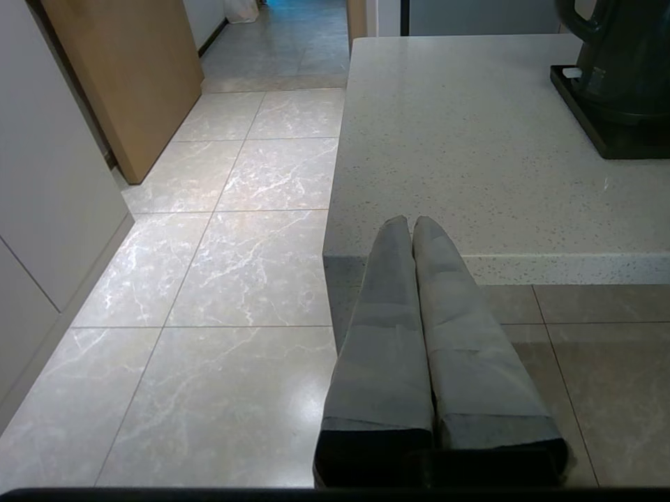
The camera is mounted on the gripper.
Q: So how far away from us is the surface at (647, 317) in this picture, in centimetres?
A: It's about 130cm away.
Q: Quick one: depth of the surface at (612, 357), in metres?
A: Maybe 1.22m.
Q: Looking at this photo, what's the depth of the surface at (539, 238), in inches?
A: It's about 16in away.
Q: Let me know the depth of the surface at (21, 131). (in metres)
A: I'd say 1.34m.
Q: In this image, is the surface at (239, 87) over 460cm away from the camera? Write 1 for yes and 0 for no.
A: 0
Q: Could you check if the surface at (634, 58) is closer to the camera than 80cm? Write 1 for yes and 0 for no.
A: 1
